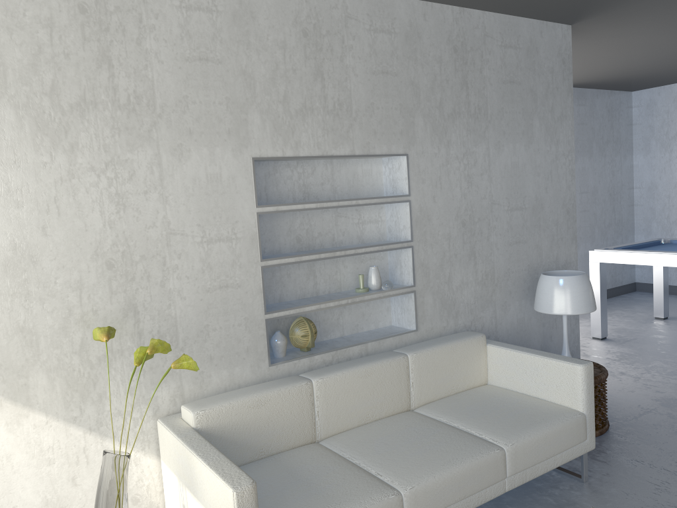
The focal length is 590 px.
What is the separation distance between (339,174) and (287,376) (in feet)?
3.69

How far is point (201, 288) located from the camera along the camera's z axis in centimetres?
259

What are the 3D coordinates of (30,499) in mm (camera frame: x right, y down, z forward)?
(-1179, 941, 2246)

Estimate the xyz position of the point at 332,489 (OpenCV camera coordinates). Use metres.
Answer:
(-0.02, 0.88, 2.20)

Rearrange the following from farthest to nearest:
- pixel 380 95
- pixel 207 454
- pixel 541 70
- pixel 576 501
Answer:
pixel 541 70 > pixel 380 95 > pixel 576 501 > pixel 207 454

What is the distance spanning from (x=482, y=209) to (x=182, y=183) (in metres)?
1.86

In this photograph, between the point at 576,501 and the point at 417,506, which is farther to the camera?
the point at 576,501

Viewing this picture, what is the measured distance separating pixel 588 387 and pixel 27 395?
246 centimetres

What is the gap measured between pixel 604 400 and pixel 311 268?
188 centimetres

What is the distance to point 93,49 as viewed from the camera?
2.30m

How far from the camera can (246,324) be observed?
2716 millimetres

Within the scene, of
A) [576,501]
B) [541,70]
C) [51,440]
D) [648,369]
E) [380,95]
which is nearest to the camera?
[51,440]

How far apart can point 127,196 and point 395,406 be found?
63.4 inches

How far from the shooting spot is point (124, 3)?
2.35 metres

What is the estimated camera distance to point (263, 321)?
2.76 m

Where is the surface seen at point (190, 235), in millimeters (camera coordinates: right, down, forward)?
(-642, -79, 2548)

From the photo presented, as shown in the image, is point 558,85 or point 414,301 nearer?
point 414,301

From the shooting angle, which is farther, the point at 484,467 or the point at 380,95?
the point at 380,95

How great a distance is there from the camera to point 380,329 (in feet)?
11.1

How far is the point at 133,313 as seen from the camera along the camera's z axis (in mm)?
2429

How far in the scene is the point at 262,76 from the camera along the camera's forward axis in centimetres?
270

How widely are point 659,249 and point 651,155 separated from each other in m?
2.36

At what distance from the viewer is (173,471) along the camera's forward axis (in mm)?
2338
